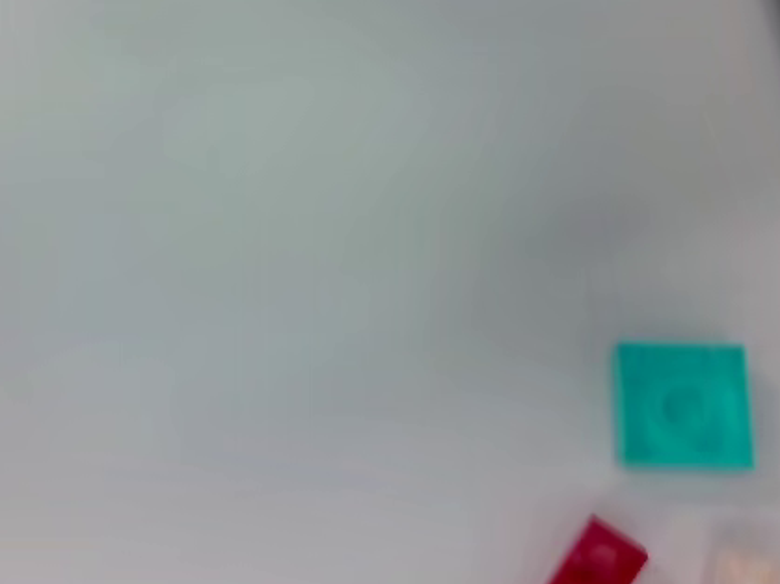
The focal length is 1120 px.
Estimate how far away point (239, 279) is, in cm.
32.3
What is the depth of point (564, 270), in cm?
31.3
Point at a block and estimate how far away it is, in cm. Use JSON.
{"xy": [684, 417], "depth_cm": 29.1}
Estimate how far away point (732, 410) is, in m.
0.291
